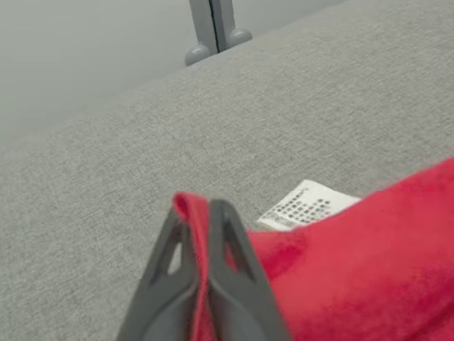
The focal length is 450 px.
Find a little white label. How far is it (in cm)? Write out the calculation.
Position in the image: (311, 201)
Opposite edges: (259, 222), (334, 190)
Span in the image = sqrt((334 - 259)^2 + (222 - 190)^2) = 82 px
Real span: about 3.7 cm
Depth = focal length * real span / span in the image = 450 * 3.7 / 82 = 20.3 cm
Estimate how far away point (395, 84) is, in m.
0.259
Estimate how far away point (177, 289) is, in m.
0.079
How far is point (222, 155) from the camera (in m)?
0.243
